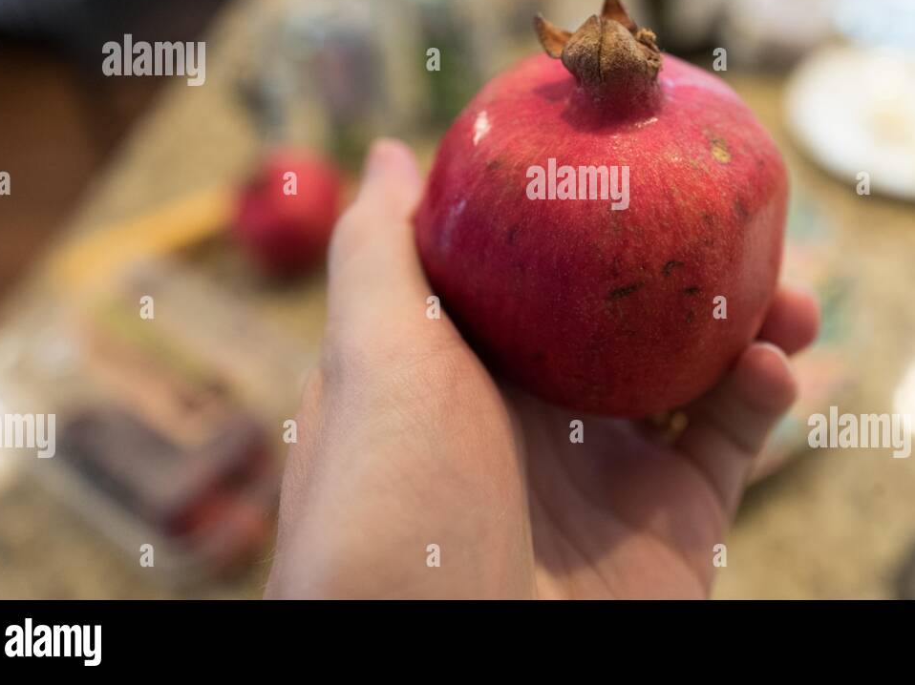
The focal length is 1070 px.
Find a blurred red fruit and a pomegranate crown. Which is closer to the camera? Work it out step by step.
Blurred red fruit: at (288, 213), depth ~ 57.0 cm
Pomegranate crown: at (606, 53), depth ~ 28.9 cm
Depths: 28.9 < 57.0
Closer to the camera: pomegranate crown
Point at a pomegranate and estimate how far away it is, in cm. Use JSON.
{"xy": [601, 239], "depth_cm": 28.4}
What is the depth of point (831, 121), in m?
0.667
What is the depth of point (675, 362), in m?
0.306
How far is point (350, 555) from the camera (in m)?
0.266
